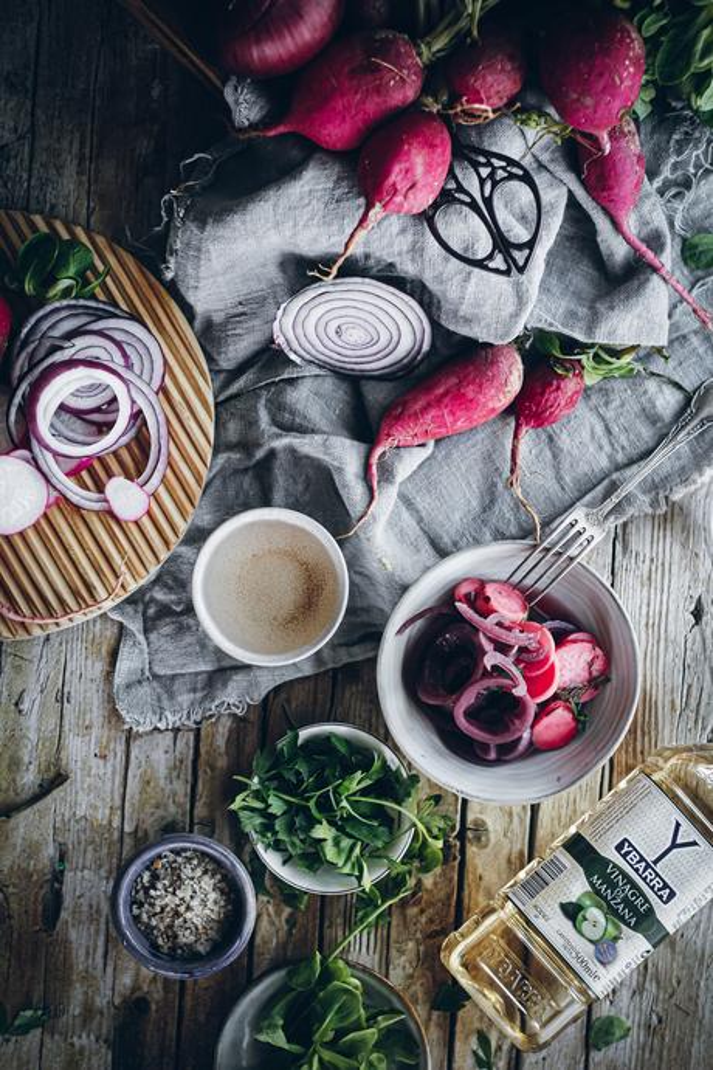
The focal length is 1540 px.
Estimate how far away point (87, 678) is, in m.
0.907
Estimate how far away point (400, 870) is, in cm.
85.5
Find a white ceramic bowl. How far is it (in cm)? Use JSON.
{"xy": [535, 765], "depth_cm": 84.5}
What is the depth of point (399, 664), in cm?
84.0
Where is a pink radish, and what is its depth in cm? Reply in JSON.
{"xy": [447, 405], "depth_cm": 85.2}
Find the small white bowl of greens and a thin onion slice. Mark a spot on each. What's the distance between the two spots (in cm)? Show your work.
Small white bowl of greens: pixel (329, 808), depth ≈ 85.0 cm
Thin onion slice: pixel (354, 329), depth ≈ 85.4 cm
Offset across the image ≈ 26.6 cm
Depth offset = 85.4 − 85.0 = 0.4 cm
Straight-line distance = √(offset across the image² + depth offset²) = √(26.6² + 0.4²) = 26.6 cm
